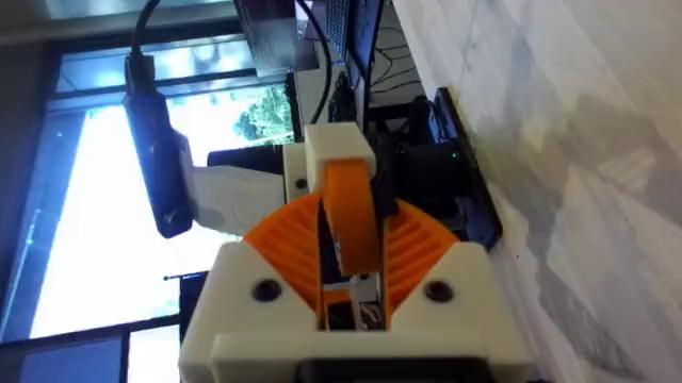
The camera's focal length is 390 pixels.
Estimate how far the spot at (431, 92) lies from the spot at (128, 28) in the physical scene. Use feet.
9.7 feet
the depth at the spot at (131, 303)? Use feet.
7.1 feet
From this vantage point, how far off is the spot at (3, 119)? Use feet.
8.1 feet
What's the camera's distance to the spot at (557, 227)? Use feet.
0.9 feet
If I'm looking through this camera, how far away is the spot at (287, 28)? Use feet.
6.4 feet
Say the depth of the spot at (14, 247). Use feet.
7.4 feet
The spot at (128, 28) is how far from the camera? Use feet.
9.1 feet
